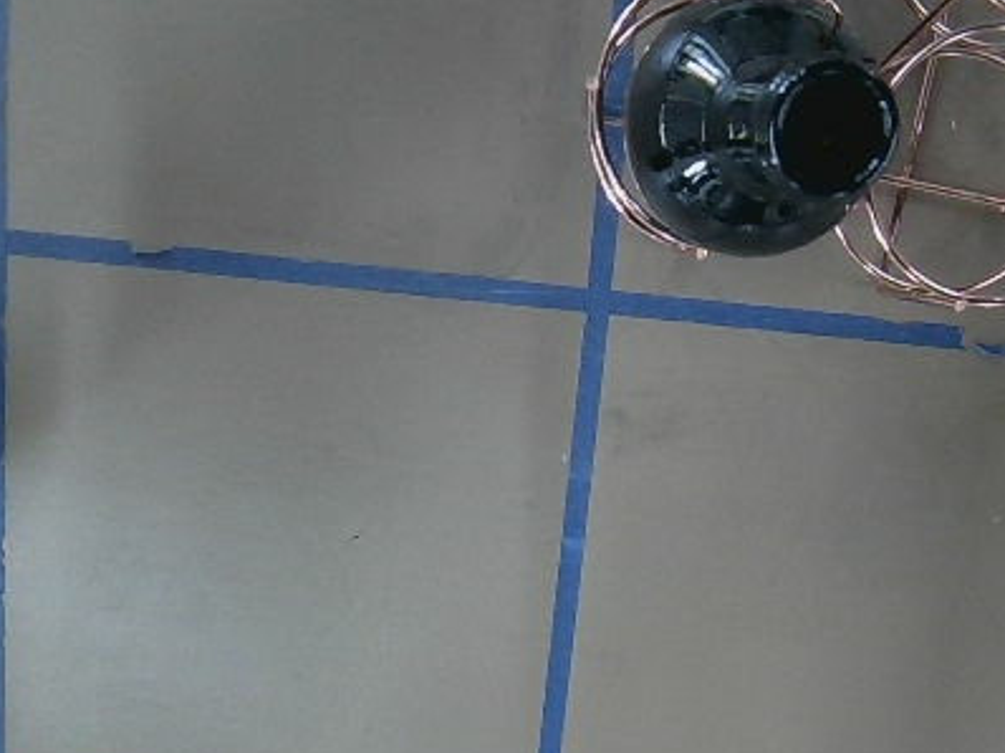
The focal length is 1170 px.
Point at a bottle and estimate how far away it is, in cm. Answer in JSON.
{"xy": [761, 120], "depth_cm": 23.5}
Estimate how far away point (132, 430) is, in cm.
49.0
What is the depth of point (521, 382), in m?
0.49
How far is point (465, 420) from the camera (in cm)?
49.4
